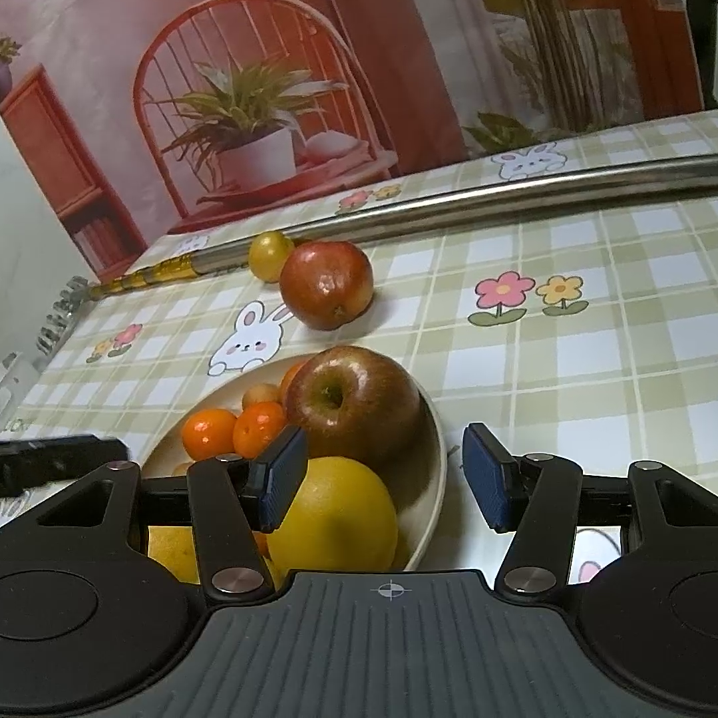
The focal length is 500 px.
How wide should I open the fingers to get around the red apple near (325, 281)?
A: 0.02 meters
B: 0.14 meters
C: 0.07 meters
D: 0.03 meters
C

What's the depth to the small yellow fruit near (269, 251)?
A: 0.66 meters
B: 0.20 meters
C: 0.30 meters
D: 0.44 meters
D

Give the depth of the red apple near (325, 281) relative to the camera.
A: 0.35 meters
B: 0.81 meters
C: 1.24 meters
D: 0.53 meters
A

